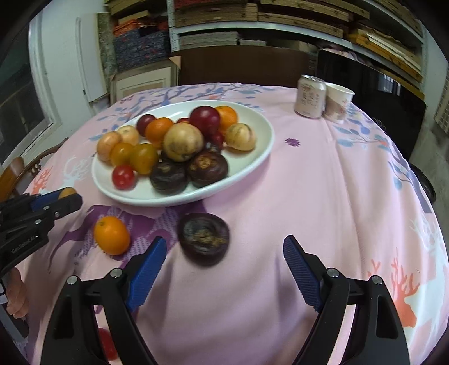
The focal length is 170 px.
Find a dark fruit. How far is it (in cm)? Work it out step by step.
Position in the image: (204, 238)
Endpoints: (178, 240), (229, 240)
Size in the image = 229 − 178 = 51 px
True size ≈ 4.1 cm
Depth = focal length × true size / size in the image = 170 × 4.1 / 51 = 13.7 cm
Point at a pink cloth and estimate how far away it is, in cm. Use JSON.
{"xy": [322, 182], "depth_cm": 19.4}
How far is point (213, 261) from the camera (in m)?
0.13
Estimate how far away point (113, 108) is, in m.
0.44
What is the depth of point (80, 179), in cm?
21.7
